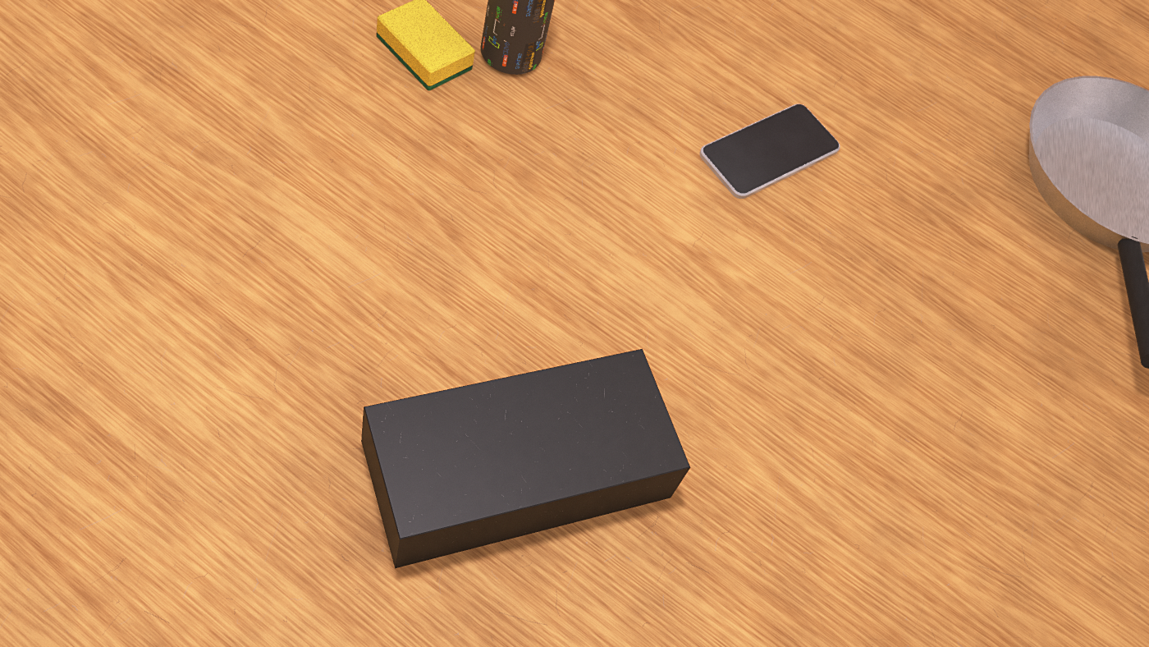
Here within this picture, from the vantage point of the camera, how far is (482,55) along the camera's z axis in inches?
47.85

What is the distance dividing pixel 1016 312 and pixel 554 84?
0.535 meters

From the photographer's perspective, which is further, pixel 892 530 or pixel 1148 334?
pixel 1148 334

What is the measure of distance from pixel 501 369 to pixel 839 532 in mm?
330

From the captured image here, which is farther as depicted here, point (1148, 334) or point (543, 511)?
point (1148, 334)

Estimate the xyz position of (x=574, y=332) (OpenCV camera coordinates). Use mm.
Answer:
(0, 8, 1065)

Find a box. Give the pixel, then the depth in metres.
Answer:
[519, 455], 0.917 metres

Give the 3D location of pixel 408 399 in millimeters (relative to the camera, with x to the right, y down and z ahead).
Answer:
(-134, 61, 924)

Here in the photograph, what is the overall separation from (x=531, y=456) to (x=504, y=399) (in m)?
0.054

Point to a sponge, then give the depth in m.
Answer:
[425,43], 1.177 m

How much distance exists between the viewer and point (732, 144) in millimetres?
1214

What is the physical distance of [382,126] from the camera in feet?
3.770

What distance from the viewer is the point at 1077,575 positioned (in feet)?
3.379

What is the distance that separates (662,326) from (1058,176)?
1.731ft

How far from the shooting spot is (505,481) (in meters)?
0.903

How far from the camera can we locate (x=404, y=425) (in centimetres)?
91.1

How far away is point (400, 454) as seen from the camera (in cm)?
89.8

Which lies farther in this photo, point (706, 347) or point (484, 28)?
point (484, 28)

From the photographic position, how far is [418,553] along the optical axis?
90.4 centimetres
